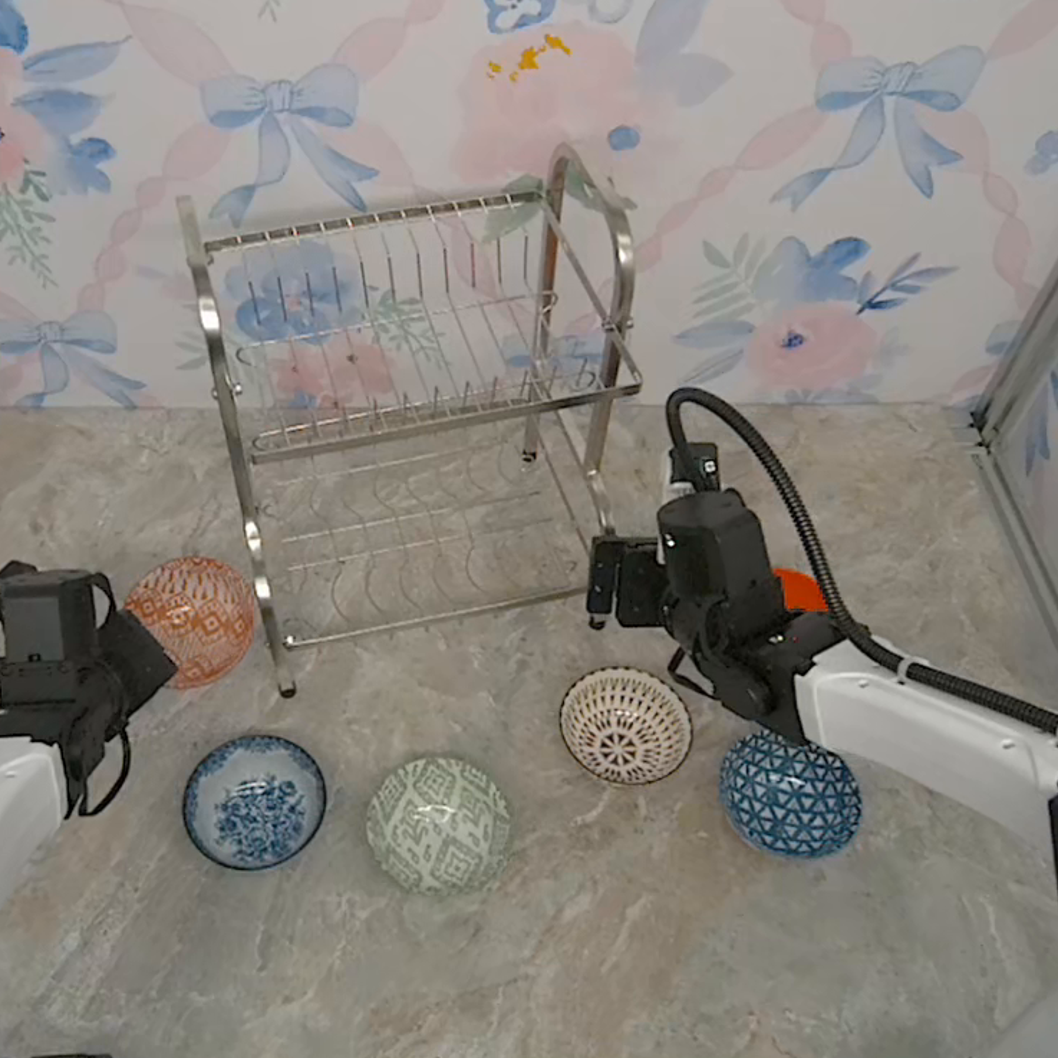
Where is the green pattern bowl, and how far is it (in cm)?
(452, 841), 90.3 cm
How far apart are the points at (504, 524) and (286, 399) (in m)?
0.307
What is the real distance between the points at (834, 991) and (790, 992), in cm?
3.4
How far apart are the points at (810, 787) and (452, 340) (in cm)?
55.7
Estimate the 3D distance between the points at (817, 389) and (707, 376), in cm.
13.5
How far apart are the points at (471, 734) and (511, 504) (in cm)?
27.6
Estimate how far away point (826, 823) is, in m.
0.904
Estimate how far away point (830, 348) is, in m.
1.193
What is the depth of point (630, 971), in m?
0.847
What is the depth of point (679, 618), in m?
0.762
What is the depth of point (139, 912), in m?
0.876
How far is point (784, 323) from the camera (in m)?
1.170
